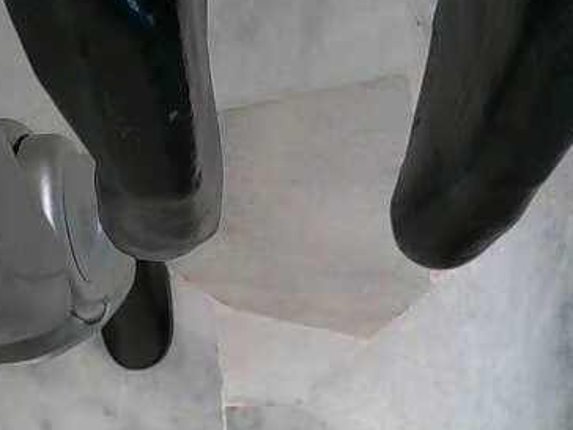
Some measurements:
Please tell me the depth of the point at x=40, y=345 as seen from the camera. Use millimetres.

286 mm

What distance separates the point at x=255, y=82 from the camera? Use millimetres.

619 mm

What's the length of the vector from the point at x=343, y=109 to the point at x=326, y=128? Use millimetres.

26 mm

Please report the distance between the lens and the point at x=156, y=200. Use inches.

3.1 in

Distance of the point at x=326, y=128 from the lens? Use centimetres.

62.2 cm

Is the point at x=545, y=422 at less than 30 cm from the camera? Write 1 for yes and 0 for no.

0

